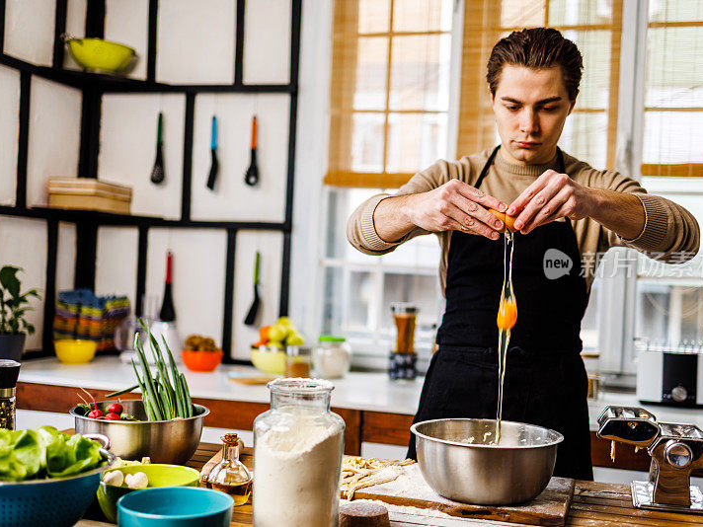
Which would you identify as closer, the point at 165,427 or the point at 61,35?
the point at 165,427

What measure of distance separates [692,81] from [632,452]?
159 centimetres

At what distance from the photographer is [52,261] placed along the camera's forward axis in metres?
3.58

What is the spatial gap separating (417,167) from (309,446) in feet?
7.94

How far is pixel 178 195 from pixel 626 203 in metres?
2.46

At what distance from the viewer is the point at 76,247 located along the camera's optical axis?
3.75 meters

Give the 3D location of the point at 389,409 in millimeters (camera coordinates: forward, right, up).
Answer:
(2670, 134, -513)

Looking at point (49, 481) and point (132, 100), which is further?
point (132, 100)

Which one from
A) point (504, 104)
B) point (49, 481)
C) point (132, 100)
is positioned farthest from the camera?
point (132, 100)

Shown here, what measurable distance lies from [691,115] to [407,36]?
127 cm

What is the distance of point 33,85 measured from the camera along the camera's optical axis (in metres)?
3.41

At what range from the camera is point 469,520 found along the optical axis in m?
1.27

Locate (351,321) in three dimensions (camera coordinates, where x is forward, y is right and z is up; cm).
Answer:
(357, 0, -27)

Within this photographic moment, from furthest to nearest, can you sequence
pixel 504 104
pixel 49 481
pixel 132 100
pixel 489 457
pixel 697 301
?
pixel 132 100, pixel 697 301, pixel 504 104, pixel 489 457, pixel 49 481

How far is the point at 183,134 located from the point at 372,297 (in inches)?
47.3

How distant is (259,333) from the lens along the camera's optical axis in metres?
3.56

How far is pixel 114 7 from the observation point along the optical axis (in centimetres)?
375

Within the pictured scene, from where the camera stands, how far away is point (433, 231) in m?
1.81

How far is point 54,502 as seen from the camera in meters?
1.07

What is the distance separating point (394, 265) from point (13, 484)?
102 inches

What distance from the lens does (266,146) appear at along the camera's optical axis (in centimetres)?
357

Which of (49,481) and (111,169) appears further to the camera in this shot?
(111,169)

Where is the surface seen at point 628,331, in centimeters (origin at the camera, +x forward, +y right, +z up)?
(324, 119, -29)
